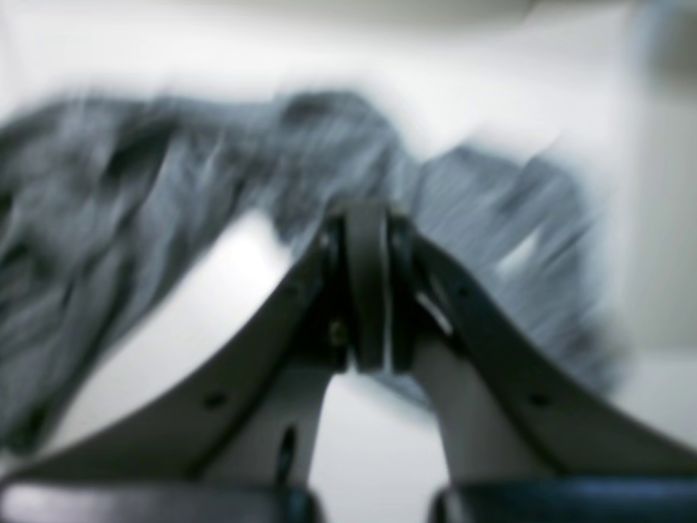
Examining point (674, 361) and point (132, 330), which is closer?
point (674, 361)

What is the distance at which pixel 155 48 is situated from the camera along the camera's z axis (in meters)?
0.444

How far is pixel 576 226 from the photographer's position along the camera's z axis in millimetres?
267

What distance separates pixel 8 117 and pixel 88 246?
212mm

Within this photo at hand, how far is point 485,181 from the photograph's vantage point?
29.5cm

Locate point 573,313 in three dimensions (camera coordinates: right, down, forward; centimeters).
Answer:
(14.0, 3.2, 24.4)

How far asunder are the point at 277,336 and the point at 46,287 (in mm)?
349

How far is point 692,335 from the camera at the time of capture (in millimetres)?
225

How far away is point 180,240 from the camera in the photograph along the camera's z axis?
1.105 feet

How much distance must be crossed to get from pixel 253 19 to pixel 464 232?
328 mm

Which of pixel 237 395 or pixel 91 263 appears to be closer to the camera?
pixel 237 395

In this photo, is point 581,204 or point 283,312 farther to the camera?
point 581,204

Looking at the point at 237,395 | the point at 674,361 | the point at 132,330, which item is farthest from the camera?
the point at 132,330

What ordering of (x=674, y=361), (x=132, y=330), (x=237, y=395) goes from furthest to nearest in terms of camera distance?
(x=132, y=330) > (x=674, y=361) > (x=237, y=395)

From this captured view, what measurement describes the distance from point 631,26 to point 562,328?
0.923 ft

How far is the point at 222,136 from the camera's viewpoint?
0.372 m

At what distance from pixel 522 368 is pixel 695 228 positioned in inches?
10.88

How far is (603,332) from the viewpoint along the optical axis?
0.236m

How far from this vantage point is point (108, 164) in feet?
1.273

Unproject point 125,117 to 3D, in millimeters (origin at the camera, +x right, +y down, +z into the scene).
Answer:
(-211, -138, 408)

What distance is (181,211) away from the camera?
13.65 inches

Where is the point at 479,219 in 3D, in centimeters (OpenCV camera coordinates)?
(9.3, -3.0, 28.4)

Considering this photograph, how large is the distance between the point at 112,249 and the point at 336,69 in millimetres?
247
